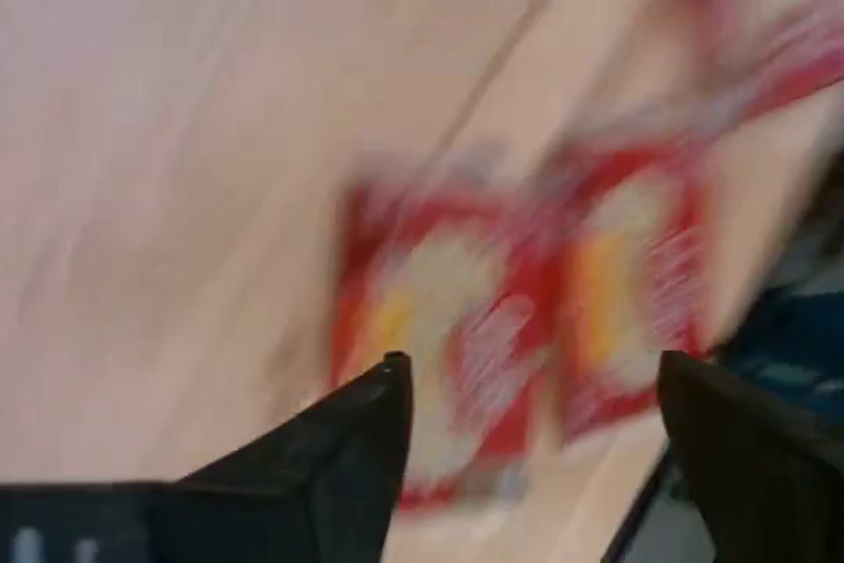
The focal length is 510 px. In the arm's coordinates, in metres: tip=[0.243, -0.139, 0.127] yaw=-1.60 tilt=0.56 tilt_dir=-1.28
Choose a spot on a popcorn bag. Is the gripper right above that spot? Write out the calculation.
Popcorn bag: pixel (441, 268)
Where the gripper would land: (363, 284)
Gap right in the image ≈ 0.037 m
Gap up in the image ≈ 0.004 m
Image right, in the arm's axes = (cos(yaw), sin(yaw)) = (cos(-1.60), sin(-1.60)) = (-0.029, -1.000)
Image up, in the arm's axes = (-sin(yaw), cos(yaw)) = (1.000, -0.029)
Move = gap right · image right + gap up · image up = 0.037 · (-0.029, -1.000) + 0.004 · (1.000, -0.029) = (0.003, -0.037) m
New position = tip + move = (0.243, -0.139) + (0.003, -0.037) = (0.246, -0.176) m
Distance to move = √(0.003² + (-0.037)²) = 0.037 m
Lined up (within 0.02 m)? 0.037 ≥ 0.02, so no
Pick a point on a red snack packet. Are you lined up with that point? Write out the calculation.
Red snack packet: pixel (632, 252)
Where the gripper would land: (363, 284)
Gap right in the image ≈ 0.144 m
Gap up in the image ≈ 0.007 m
Image right, in the arm's axes = (cos(yaw), sin(yaw)) = (cos(-1.60), sin(-1.60)) = (-0.029, -1.000)
Image up, in the arm's axes = (-sin(yaw), cos(yaw)) = (1.000, -0.029)
Move = gap right · image right + gap up · image up = 0.144 · (-0.029, -1.000) + 0.007 · (1.000, -0.029) = (0.003, -0.144) m
New position = tip + move = (0.243, -0.139) + (0.003, -0.144) = (0.246, -0.283) m
Distance to move = √(0.003² + (-0.144)²) = 0.144 m
Lined up (within 0.02 m)? 0.144 ≥ 0.02, so no
